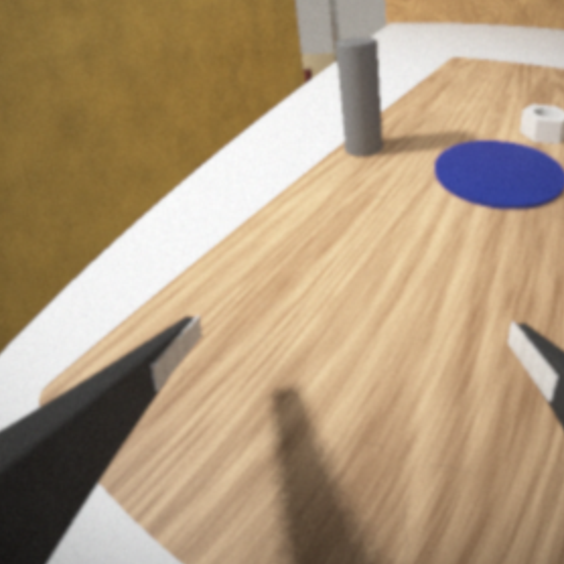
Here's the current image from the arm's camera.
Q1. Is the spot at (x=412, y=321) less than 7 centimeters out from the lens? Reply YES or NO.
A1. NO

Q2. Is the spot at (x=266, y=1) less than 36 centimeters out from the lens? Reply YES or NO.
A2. NO

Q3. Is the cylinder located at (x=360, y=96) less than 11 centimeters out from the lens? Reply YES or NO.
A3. NO

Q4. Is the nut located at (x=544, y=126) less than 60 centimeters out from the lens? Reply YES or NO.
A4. YES

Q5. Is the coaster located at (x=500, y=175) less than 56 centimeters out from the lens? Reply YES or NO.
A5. YES

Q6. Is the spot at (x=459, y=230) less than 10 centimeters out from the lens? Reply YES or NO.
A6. NO

